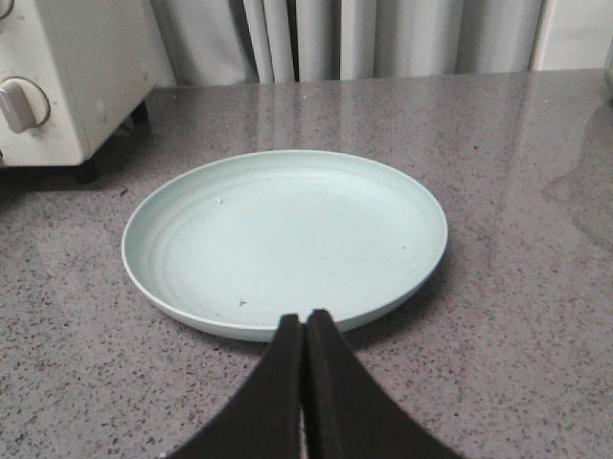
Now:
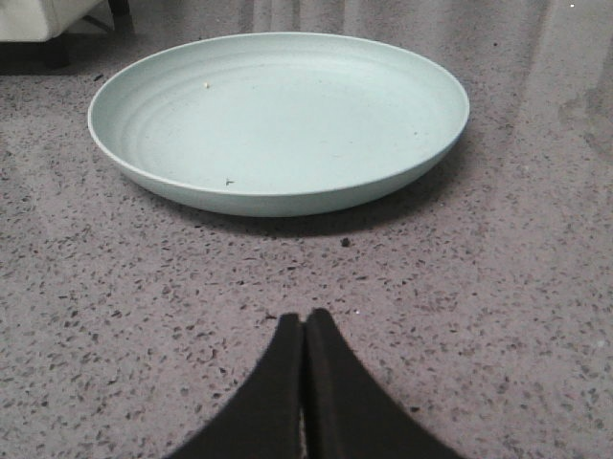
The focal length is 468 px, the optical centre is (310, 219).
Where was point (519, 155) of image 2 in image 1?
[496, 268]
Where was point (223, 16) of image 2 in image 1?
[232, 121]
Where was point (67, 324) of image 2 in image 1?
[110, 451]
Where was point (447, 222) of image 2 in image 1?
[433, 340]
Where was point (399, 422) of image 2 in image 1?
on the gripper
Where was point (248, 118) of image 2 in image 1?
[257, 233]
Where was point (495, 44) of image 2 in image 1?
[475, 147]
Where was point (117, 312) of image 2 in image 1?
[151, 438]
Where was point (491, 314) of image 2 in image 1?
[470, 434]
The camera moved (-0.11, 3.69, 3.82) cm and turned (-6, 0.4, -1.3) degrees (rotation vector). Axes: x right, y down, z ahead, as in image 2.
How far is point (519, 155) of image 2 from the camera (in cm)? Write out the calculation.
Match in image 1: (496, 268)
Lens distortion: small
Corrected for the turn = (496, 268) rotated by (6, -0.4, 1.3) degrees = (491, 223)
Parallax in y = 223 - 155 = 68 px
Pixels from centre = 223 - 219 = 4 px
Depth = (focal length × move down - pixels from centre × move ahead) / parallax = (468 × 3.69 - 4 × 3.82) / 68 = (1726.92 - 15.28) / 68 = 1711.64 / 68 = 25.2 cm
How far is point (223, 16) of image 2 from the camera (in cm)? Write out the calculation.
Match in image 1: (232, 121)
Lens distortion: small
Corrected for the turn = (232, 121) rotated by (6, -0.4, 1.3) degrees = (229, 66)
Parallax in y = 66 - 16 = 50 px
Pixels from centre = 66 - 219 = -153 px
Depth = (focal length × move down - pixels from centre × move ahead) / parallax = (468 × 3.69 - (-153) × 3.82) / 50 = (1726.92 - (-584.46)) / 50 = 2311.38 / 50 = 46.2 cm
